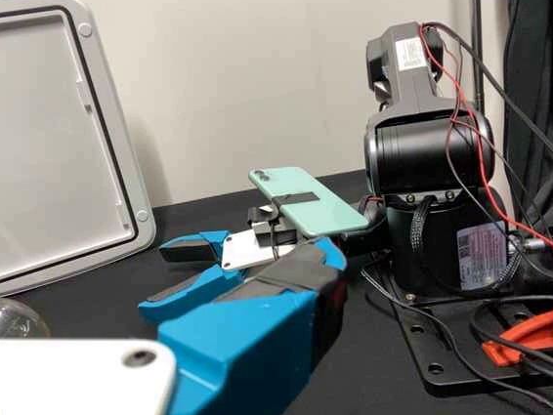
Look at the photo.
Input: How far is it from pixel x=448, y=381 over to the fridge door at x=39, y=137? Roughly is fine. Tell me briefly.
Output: The straight-line distance between pixel x=448, y=381 and the fridge door at x=39, y=137 is 53 cm.
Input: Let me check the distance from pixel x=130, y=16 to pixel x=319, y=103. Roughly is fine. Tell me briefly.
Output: A string stretched from pixel x=130, y=16 to pixel x=319, y=103 would measure 34 cm.
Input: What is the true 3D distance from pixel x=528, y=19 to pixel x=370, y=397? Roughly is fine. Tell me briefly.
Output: Going straight from pixel x=528, y=19 to pixel x=370, y=397 covers 53 cm.
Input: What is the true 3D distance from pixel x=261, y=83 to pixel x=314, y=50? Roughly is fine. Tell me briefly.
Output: A straight line from pixel x=261, y=83 to pixel x=314, y=50 would be 10 cm long.
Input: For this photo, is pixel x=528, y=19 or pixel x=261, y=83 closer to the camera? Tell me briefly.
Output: Weighing pixel x=528, y=19 against pixel x=261, y=83 for camera distance, the nearer is pixel x=528, y=19.
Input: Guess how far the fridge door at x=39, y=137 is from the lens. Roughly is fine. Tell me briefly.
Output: The depth of the fridge door at x=39, y=137 is 55 cm.
